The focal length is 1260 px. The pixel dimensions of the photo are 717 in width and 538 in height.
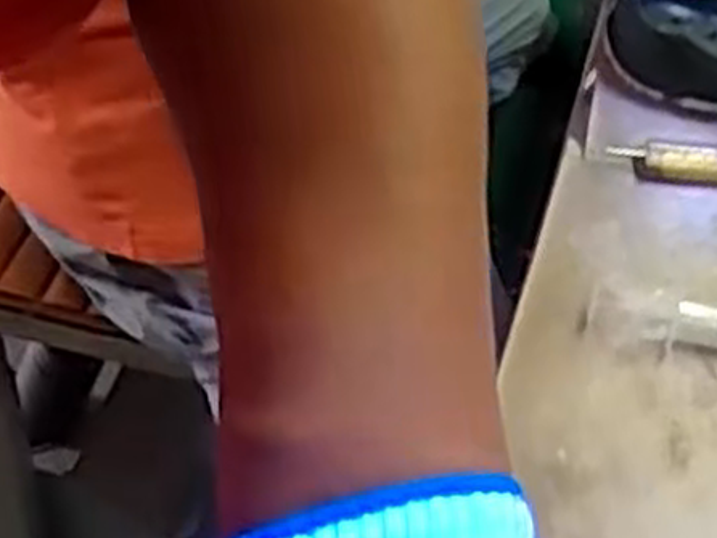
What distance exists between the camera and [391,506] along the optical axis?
24.9cm

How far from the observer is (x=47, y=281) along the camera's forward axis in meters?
0.936

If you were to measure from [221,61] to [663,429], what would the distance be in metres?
0.372

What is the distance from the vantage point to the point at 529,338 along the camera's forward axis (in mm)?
630

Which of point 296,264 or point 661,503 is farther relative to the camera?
point 661,503

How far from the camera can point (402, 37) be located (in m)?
0.282

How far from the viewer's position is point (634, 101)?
75.4 cm

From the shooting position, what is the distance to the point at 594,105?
754mm

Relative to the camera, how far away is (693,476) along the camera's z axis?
0.568m

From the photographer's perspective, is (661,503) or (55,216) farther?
(55,216)

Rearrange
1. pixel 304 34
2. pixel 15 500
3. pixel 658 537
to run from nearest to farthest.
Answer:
pixel 304 34 → pixel 658 537 → pixel 15 500

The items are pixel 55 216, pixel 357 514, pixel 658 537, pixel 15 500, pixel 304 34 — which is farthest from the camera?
pixel 15 500

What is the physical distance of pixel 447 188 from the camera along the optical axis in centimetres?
28.2

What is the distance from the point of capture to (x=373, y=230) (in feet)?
0.900

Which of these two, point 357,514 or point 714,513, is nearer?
point 357,514

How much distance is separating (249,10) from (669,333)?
1.304 ft

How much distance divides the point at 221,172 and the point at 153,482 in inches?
39.09

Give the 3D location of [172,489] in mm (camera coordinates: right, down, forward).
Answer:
(-183, 217, 1240)

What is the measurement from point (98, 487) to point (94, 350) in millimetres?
334

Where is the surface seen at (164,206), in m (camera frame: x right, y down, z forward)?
(-0.128, -0.041, 0.852)

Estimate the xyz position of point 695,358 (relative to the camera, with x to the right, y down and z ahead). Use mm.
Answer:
(169, 45, 625)

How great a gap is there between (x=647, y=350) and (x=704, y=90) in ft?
0.674

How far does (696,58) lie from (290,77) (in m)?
0.544
